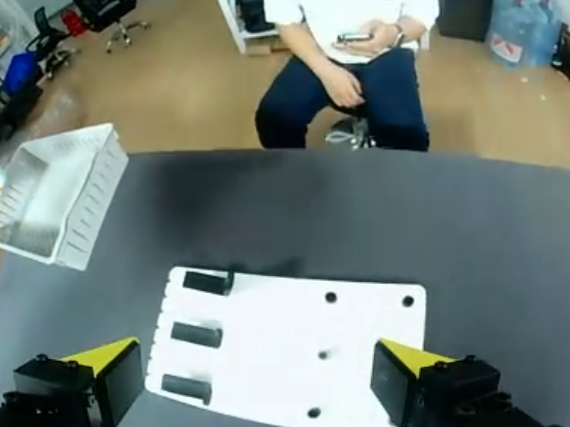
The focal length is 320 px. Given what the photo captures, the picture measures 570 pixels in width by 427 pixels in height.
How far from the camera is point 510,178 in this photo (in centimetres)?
34.7

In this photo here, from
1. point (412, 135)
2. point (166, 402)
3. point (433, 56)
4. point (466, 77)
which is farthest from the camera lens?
point (433, 56)

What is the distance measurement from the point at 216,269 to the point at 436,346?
266 mm

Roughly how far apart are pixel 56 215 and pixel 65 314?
0.216 meters

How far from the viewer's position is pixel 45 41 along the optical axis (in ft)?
8.411

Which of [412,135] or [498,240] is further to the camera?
[412,135]

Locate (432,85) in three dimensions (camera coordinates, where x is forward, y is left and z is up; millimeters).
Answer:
(1439, -764, 671)

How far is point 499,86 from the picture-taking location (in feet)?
4.411

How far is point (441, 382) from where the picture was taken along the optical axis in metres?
0.070

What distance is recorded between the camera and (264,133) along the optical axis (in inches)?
37.38

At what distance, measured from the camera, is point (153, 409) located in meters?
0.303

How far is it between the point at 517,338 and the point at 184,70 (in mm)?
2231

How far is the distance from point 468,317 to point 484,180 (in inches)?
7.04

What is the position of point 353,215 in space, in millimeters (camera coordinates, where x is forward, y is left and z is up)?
(372, -81, -1)

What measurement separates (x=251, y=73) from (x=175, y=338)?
1750 millimetres

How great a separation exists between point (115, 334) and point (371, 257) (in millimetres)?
339

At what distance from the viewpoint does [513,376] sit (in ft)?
0.789

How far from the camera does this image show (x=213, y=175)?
1.467 feet

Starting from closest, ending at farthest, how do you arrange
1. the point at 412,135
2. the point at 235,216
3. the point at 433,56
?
the point at 235,216 < the point at 412,135 < the point at 433,56

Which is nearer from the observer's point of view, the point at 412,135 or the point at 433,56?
the point at 412,135

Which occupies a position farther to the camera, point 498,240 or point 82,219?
point 82,219

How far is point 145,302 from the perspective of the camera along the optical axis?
37.3cm

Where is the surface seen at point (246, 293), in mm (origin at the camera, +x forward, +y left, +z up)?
(345, 42, -88)
